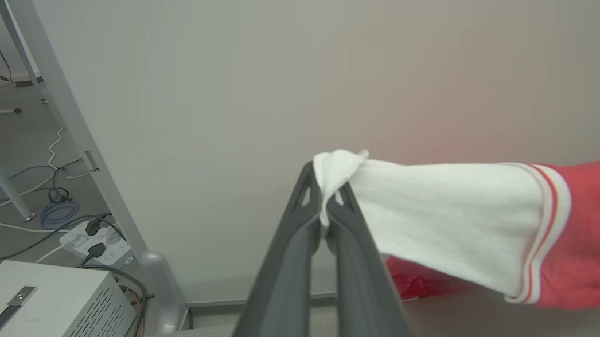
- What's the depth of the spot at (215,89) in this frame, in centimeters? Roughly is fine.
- 33cm
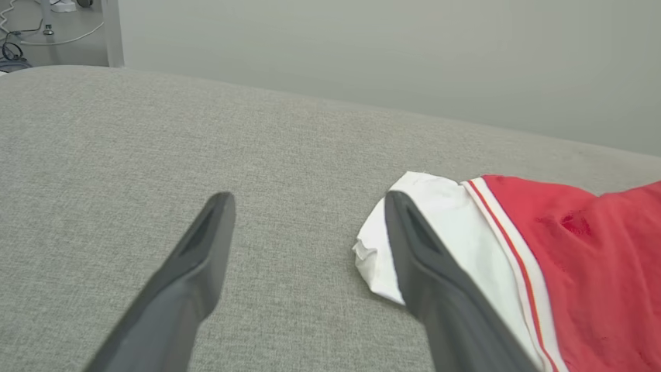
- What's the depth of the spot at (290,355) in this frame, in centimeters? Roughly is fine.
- 19cm
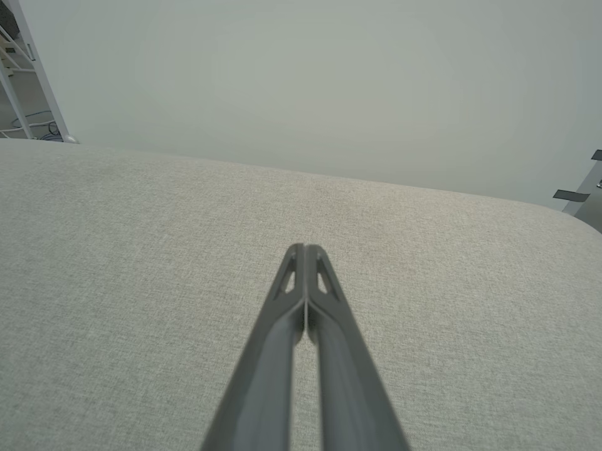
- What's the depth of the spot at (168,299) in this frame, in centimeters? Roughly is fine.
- 25cm
